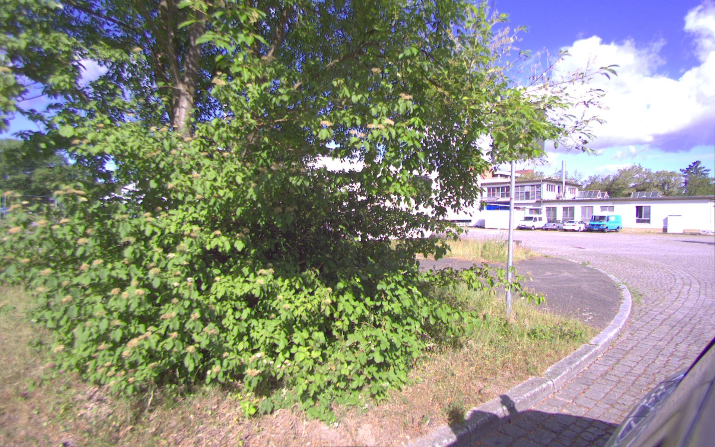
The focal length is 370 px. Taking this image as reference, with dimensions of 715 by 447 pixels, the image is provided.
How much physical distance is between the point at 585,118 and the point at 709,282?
9.74 meters

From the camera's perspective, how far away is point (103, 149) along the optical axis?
206 centimetres

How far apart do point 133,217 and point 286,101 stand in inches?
53.6

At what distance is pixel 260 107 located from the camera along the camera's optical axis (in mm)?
2070

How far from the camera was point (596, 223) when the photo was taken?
4444cm

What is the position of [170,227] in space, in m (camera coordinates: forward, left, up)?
(2.45, 1.21, -0.05)

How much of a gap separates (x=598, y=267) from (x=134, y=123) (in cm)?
1231

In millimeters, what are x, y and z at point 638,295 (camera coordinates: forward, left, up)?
(7112, -5500, -1418)

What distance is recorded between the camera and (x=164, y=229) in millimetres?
2567

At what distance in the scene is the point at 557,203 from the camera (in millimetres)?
54326

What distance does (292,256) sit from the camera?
145 inches

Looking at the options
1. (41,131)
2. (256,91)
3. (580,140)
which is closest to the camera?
(256,91)

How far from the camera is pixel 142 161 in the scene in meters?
2.38

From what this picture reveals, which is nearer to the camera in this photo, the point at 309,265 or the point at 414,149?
the point at 414,149

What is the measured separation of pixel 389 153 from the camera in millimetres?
2506

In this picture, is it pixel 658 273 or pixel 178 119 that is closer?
pixel 178 119

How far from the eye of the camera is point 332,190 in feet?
9.68

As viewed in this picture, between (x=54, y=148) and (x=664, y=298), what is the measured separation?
30.9 ft

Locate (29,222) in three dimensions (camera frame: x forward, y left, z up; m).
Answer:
(2.18, 1.91, -0.02)

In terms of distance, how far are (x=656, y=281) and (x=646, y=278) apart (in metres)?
0.26

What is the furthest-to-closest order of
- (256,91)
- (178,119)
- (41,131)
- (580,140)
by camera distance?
(178,119), (580,140), (41,131), (256,91)

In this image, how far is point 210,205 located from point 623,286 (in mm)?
8755

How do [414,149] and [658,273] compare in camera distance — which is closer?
[414,149]
